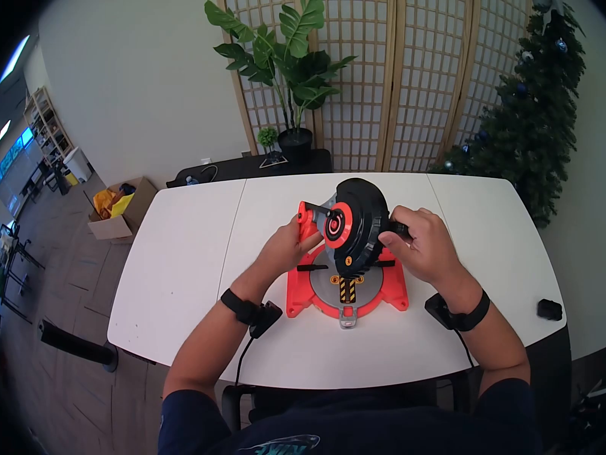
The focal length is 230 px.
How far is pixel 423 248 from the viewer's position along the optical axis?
0.249m

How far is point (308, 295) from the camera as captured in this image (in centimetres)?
45.6

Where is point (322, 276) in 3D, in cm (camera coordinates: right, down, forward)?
(4.1, 10.1, 47.1)

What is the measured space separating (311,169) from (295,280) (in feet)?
3.452

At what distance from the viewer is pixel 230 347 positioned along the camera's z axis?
32.5 centimetres

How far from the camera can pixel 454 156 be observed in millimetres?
1127

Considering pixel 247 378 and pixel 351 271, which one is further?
pixel 247 378

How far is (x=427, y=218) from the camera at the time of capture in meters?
0.252

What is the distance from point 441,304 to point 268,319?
286 millimetres

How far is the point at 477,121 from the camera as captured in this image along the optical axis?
996 mm

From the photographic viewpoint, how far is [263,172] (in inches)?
46.97

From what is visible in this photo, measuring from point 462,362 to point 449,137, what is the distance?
1.290 m

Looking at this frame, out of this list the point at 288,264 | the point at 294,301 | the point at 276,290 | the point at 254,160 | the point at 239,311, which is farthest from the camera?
the point at 254,160

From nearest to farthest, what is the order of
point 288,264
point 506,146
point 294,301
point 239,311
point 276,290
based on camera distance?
point 239,311
point 288,264
point 294,301
point 276,290
point 506,146

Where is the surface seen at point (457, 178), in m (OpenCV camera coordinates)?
(0.515, -0.168, 0.645)

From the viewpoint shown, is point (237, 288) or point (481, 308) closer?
point (481, 308)

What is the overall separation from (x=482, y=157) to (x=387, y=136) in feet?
1.882

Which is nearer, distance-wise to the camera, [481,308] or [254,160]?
[481,308]

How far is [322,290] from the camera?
1.492 feet

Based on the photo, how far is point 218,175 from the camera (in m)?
1.292

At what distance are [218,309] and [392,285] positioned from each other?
33.6 centimetres

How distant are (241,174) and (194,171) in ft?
1.260

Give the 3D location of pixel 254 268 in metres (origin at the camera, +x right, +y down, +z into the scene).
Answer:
(-0.078, 0.065, 0.363)
